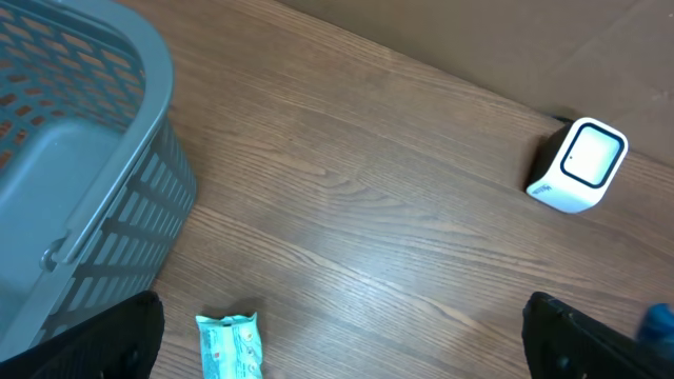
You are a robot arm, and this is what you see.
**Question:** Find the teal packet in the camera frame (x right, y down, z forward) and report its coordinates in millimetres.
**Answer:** [-135, 174, 411]

